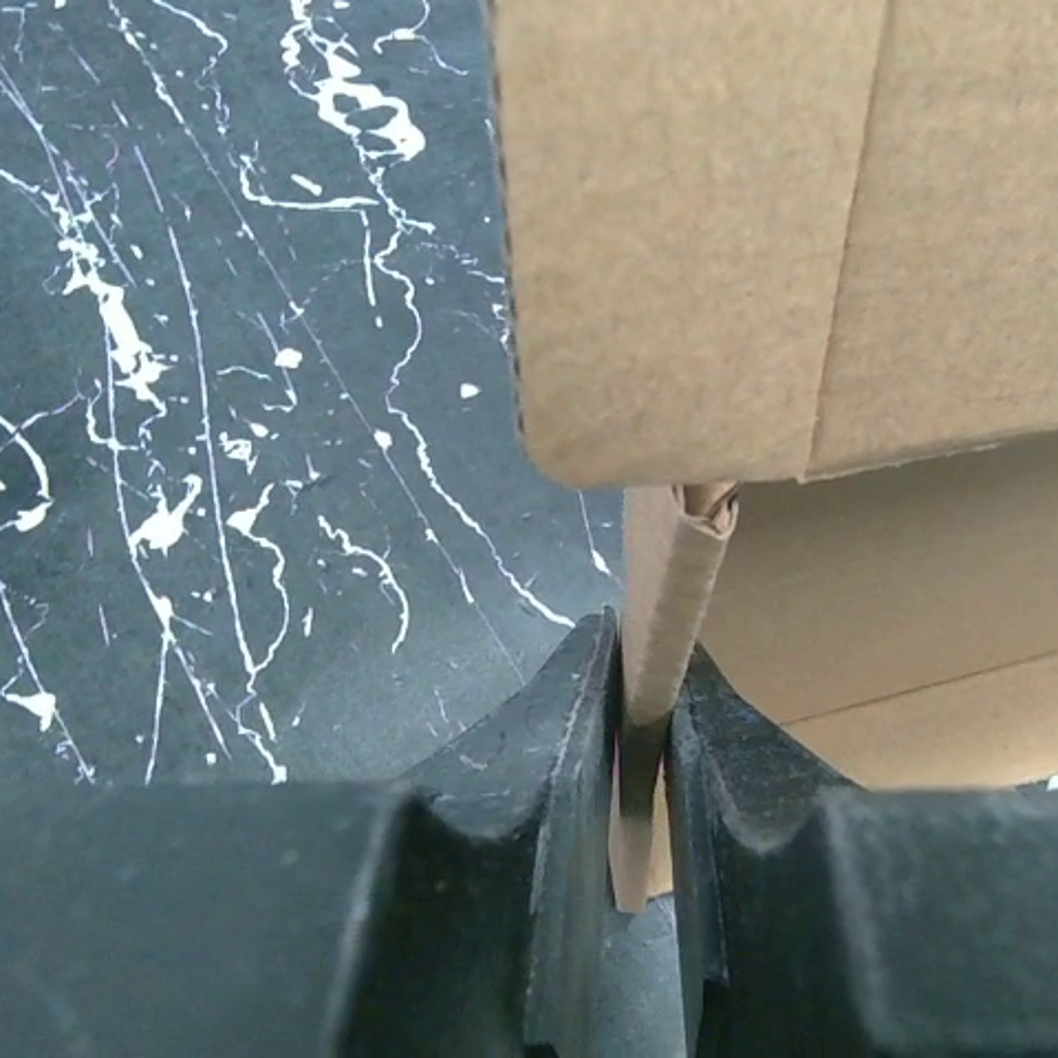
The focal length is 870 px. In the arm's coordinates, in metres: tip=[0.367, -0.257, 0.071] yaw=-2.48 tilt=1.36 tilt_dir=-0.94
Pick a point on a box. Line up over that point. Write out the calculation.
Box: pixel (988, 281)
Spot straight below the gripper: (636, 644)
Offset right in the picture ≈ 0.013 m
Offset up in the picture ≈ -0.004 m
Picture right, in the arm's axes = (cos(yaw), sin(yaw)) = (cos(-2.48), sin(-2.48)) = (-0.789, -0.614)
Picture up, in the arm's axes = (-sin(yaw), cos(yaw)) = (0.614, -0.789)
Move = offset right · picture right + offset up · picture up = 0.013 · (-0.789, -0.614) + (-0.004) · (0.614, -0.789) = (-0.013, -0.005) m
Goal = tip + move = (0.367, -0.257) + (-0.013, -0.005) = (0.354, -0.262) m
Length of the move = √((-0.013)² + (-0.005)²) = 0.014 m
Lined up before the move (within 0.02 m)? 0.014 < 0.02, so yes
